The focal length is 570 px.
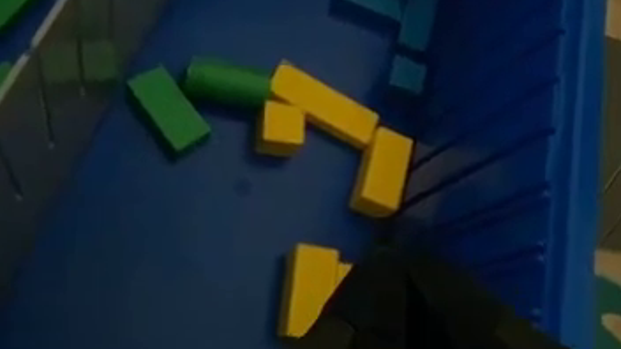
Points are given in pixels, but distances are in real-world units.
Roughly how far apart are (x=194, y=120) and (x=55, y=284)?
0.136 metres

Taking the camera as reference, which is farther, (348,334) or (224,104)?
(224,104)

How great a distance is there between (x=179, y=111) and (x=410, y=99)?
186mm

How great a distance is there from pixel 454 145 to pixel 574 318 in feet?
0.531

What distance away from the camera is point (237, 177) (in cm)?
41.8

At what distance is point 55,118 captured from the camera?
0.951ft

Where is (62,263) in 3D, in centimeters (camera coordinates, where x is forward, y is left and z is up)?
(36.5, 15.3, -5.5)

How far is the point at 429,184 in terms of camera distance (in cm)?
39.0

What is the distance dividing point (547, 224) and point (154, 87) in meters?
0.273

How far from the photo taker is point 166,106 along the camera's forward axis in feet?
1.311

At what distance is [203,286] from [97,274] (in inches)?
2.60

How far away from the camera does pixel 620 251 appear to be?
1.645 feet

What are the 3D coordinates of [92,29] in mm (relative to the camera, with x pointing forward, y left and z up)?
(288, 107, 72)

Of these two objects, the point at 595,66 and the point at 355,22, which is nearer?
the point at 595,66

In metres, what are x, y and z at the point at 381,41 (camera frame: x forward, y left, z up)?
(0.487, -0.062, 0.115)

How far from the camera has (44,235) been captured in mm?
367

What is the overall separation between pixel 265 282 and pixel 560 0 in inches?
10.23

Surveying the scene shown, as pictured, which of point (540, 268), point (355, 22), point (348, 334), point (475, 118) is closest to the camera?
point (348, 334)

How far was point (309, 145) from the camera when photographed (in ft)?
1.448

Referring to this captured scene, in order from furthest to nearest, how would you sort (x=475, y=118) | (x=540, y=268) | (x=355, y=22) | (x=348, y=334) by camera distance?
1. (x=355, y=22)
2. (x=475, y=118)
3. (x=540, y=268)
4. (x=348, y=334)

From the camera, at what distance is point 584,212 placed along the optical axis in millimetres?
260

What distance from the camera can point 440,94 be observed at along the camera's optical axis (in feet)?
1.392

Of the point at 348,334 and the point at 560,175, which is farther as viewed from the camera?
the point at 560,175
